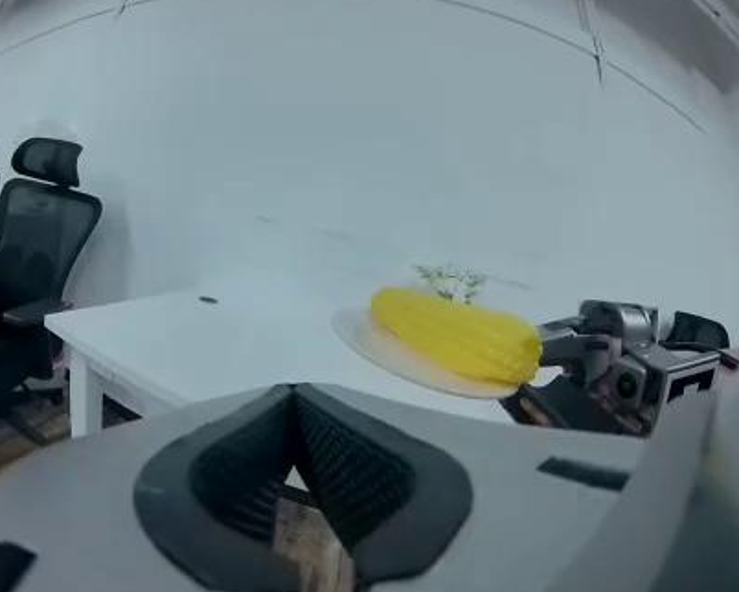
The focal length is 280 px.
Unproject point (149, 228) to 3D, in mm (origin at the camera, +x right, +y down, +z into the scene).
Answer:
(-892, -259, 882)

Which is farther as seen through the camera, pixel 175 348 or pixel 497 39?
pixel 497 39

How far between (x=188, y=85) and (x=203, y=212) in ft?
1.994

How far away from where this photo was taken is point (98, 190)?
2.711ft

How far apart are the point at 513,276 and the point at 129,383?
1.151 m

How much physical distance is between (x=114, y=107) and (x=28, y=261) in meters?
0.864

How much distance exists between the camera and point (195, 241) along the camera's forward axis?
2.977ft

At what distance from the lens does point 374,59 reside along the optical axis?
2.837 feet

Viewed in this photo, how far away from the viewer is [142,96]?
782 mm

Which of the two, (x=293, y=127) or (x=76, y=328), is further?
(x=293, y=127)

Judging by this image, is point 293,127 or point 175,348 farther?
point 293,127

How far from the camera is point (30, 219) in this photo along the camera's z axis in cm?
55.3

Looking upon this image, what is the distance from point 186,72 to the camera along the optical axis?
0.792 m

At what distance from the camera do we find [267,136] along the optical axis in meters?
0.873

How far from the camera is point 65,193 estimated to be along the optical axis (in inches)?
24.90

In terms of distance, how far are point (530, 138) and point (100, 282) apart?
1.944 meters

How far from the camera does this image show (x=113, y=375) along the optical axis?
36.4 centimetres

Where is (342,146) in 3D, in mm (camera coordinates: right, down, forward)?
(-74, -530, 903)

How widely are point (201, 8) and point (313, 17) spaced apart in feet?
2.006

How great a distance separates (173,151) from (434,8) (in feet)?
4.264

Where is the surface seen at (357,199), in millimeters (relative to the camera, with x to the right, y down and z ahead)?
(-32, -332, 933)
